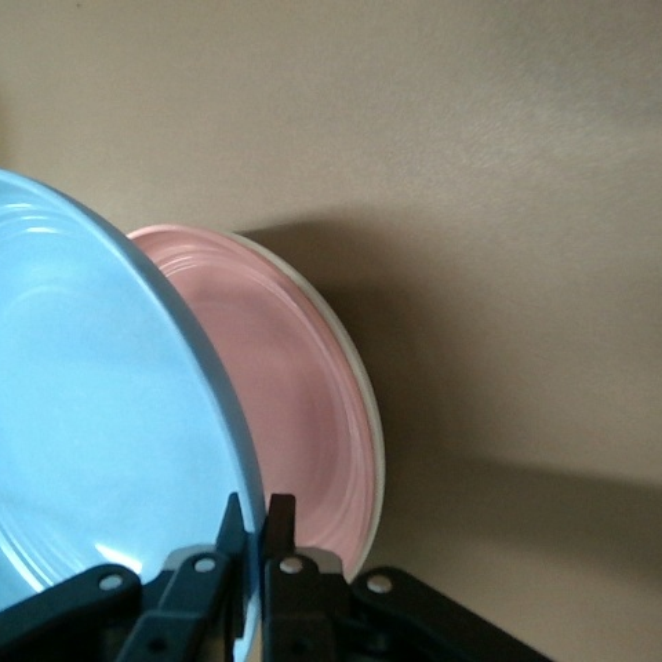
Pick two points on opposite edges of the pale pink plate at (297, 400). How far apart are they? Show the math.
Real size ≈ 14.9 cm
Opposite edges: (210, 230), (371, 541)
Apparent size = √((371 - 210)² + (541 - 230)²) = 350 px
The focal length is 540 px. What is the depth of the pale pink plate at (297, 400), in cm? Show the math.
Depth = focal length × real size / apparent size = 540 × 14.9 / 350 = 23.0 cm
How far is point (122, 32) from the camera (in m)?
0.292
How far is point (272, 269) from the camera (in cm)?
22.4
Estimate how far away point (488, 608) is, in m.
0.220
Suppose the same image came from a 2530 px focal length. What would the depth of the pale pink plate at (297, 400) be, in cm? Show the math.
Depth = focal length × real size / apparent size = 2530 × 14.9 / 350 = 107.7 cm
